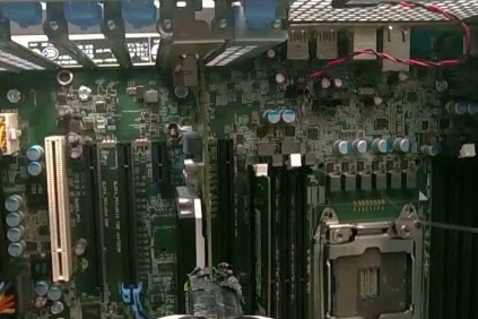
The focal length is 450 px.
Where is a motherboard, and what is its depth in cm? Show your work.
Position in the image: (266, 170)
Endpoints: (3, 188), (430, 191)
Size in the image = sqrt((430 - 3)^2 + (191 - 188)^2) = 427 px
Real size ≈ 27.5 cm
Depth = focal length * real size / size in the image = 450 * 27.5 / 427 = 29.0 cm
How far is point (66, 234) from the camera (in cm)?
26.4
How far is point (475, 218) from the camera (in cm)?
29.9
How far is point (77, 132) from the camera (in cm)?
27.0
